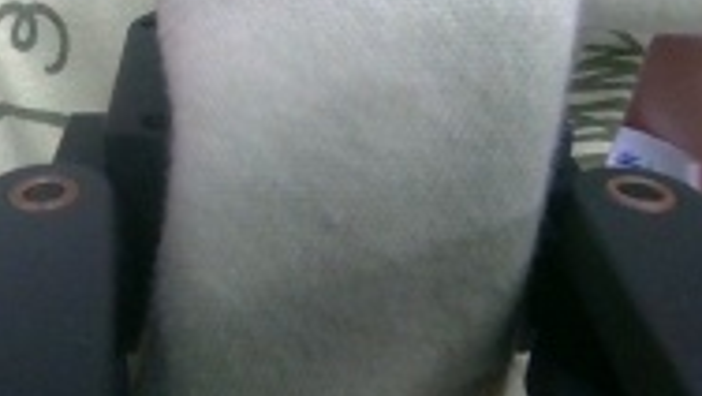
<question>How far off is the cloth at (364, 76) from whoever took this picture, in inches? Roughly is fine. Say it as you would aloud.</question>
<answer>Three inches</answer>
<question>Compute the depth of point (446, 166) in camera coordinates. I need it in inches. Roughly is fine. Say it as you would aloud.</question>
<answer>Three inches</answer>
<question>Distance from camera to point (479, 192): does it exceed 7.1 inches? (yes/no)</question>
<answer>No</answer>
